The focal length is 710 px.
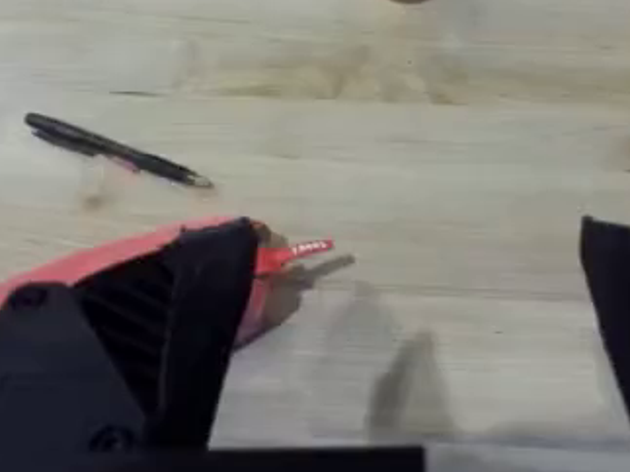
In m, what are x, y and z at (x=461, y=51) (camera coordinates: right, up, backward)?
(0.106, 0.134, -0.503)

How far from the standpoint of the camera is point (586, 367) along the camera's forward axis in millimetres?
432

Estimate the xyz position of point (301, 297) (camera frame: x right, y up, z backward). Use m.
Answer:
(-0.008, -0.040, -0.474)

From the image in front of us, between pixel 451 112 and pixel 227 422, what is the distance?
252 mm

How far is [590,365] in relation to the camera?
1.416 ft

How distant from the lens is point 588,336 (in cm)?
43.6

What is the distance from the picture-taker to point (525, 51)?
1.624 ft

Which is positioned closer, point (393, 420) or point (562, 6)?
point (393, 420)

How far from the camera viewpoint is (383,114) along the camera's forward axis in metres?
0.50

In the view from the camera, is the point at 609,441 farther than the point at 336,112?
No

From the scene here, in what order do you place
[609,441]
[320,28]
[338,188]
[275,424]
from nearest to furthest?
1. [609,441]
2. [275,424]
3. [338,188]
4. [320,28]

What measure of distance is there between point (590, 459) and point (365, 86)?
28.7cm

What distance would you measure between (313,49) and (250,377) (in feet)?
0.77

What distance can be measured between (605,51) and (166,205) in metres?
0.33

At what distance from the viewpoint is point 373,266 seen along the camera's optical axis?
472mm

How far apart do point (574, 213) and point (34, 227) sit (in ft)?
1.20

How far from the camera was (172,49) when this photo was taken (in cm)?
54.1

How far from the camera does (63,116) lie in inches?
21.23

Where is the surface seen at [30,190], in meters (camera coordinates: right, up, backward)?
(-0.195, 0.033, -0.527)

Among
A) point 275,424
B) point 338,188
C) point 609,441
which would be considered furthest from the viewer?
point 338,188

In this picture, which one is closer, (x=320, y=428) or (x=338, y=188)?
(x=320, y=428)

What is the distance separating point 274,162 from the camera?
1.649ft

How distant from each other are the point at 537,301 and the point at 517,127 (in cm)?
12.2
